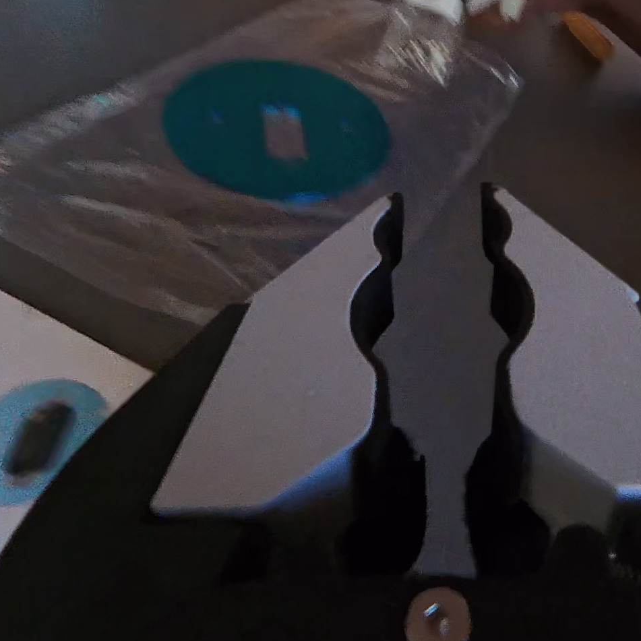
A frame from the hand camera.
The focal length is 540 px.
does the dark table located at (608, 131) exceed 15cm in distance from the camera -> yes
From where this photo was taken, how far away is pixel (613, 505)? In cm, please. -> 6.1cm
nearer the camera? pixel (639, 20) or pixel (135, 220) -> pixel (135, 220)
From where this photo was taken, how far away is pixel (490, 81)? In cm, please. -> 35.7cm
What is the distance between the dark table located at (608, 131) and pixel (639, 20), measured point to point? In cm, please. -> 9.2cm
